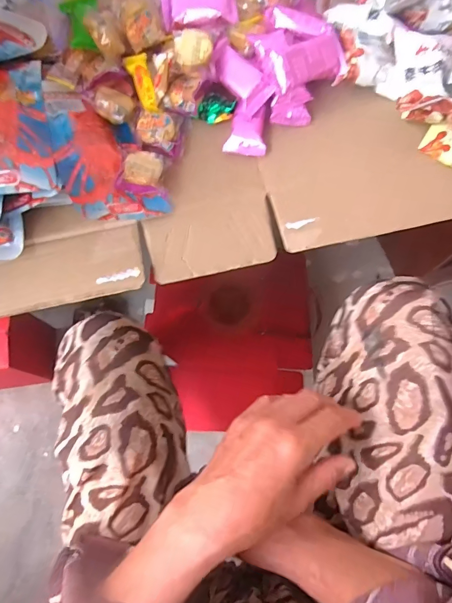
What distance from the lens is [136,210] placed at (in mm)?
389

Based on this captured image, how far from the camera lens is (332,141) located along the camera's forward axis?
0.427m

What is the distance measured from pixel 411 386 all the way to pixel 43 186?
0.391 m

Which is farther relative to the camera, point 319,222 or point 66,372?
point 319,222

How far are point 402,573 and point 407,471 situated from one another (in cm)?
7.4

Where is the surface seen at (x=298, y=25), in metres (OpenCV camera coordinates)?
(0.080, -0.307, 0.421)

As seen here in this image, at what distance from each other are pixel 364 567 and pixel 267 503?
11.5 cm

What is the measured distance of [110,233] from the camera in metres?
0.403

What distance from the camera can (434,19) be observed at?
424 millimetres

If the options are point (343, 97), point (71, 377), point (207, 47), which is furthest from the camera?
point (343, 97)

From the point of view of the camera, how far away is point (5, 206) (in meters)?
0.379

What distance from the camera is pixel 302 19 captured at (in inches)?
16.38

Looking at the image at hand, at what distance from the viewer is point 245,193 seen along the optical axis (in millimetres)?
416

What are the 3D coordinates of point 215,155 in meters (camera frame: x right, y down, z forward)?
(-0.012, -0.164, 0.425)

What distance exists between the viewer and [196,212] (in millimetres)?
412

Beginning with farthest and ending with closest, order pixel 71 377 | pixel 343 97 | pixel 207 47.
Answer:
1. pixel 343 97
2. pixel 207 47
3. pixel 71 377

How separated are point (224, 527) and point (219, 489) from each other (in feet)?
0.079

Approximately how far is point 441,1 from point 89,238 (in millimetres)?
464

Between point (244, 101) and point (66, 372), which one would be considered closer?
point (66, 372)

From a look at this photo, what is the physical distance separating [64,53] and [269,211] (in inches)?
11.54

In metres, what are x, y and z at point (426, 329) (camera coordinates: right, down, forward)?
(0.177, 0.024, 0.334)

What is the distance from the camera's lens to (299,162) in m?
0.422

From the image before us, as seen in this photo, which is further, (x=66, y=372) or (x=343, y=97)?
(x=343, y=97)
